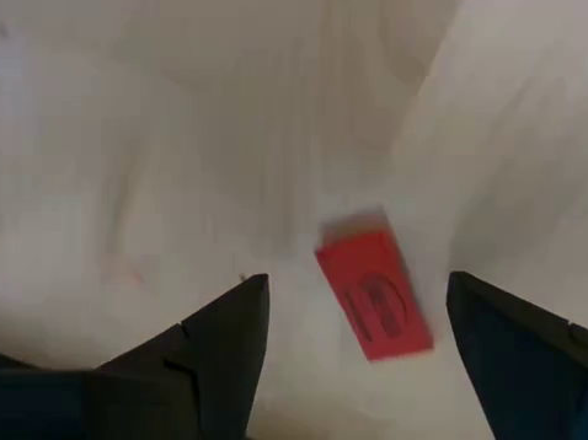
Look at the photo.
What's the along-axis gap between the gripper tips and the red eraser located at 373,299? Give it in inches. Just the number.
0.3
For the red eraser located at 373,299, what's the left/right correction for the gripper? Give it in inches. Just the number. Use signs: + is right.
+0.2
